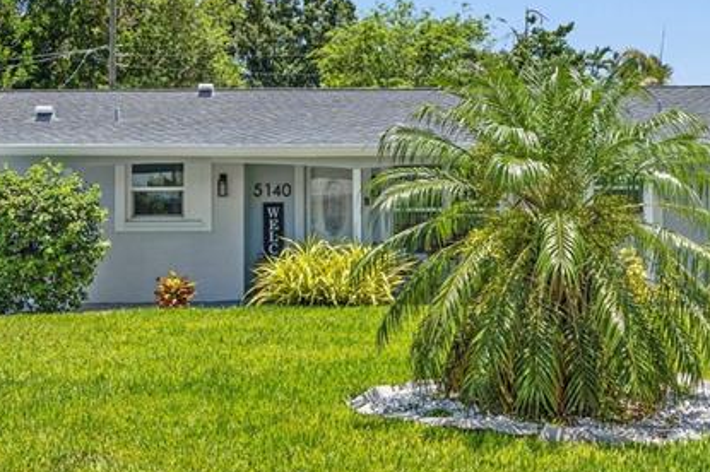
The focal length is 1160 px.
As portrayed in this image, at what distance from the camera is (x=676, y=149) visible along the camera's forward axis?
755 centimetres

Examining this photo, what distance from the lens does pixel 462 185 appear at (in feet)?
25.1

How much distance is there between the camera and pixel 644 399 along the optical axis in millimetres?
7373

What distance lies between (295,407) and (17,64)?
1224 inches

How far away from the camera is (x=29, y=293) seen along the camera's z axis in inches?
585

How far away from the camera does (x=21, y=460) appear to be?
668cm

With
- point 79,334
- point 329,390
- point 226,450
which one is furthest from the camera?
point 79,334

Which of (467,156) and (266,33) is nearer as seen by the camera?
(467,156)

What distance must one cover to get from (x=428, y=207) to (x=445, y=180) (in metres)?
0.31

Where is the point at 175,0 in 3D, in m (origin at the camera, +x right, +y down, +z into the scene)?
(-5.84, -7.66, 37.49)

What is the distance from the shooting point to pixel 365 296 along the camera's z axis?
1555 cm

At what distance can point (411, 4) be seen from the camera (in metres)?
42.9

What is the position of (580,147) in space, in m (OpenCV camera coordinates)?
(1.44, -0.57, 7.39)

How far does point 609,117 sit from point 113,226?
10823mm

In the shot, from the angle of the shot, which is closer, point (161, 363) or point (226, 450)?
point (226, 450)

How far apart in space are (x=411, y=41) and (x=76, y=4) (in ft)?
38.0

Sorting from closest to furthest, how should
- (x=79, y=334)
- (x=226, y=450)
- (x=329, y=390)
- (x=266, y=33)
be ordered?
1. (x=226, y=450)
2. (x=329, y=390)
3. (x=79, y=334)
4. (x=266, y=33)

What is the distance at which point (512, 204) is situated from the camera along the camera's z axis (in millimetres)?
7546

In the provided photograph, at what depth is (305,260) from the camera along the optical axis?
1574 centimetres

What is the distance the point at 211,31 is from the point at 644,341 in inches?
1317

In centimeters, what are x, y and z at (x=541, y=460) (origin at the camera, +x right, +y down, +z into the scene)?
(103, 124, 649)

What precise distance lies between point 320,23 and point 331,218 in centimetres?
3744
